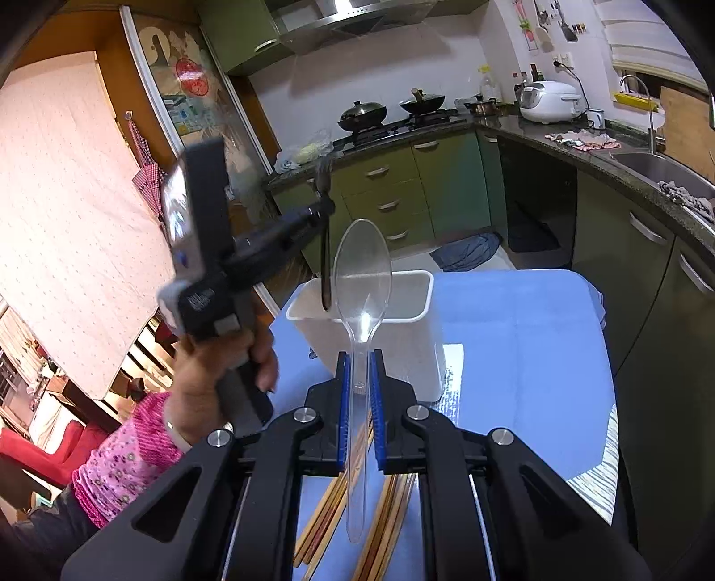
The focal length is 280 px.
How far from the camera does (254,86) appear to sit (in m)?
1.51

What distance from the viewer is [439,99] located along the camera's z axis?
130.3 centimetres

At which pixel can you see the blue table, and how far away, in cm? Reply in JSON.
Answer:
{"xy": [513, 339], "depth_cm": 32.2}

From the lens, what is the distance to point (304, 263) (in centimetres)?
189.0

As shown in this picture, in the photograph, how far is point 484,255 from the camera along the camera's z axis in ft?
5.14

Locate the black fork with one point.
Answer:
(325, 264)

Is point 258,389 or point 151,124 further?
point 151,124

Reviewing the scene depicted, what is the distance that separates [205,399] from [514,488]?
0.597 ft

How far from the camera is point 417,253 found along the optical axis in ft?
5.95

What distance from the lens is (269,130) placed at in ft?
5.59

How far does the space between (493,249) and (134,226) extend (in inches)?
77.02

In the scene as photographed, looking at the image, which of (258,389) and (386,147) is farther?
(386,147)

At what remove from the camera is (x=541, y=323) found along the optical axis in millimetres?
319

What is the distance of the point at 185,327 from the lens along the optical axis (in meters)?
0.12

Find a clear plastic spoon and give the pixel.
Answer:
[363, 272]

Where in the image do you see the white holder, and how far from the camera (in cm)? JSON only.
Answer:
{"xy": [422, 322], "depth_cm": 21.3}

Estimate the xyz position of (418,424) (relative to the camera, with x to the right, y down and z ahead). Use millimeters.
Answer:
(19, 38, 73)

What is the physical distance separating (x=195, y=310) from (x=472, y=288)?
401mm

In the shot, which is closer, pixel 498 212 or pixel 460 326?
pixel 460 326

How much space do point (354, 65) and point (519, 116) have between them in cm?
115.7

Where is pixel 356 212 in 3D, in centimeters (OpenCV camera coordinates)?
(1.0, -50.3, 162.5)
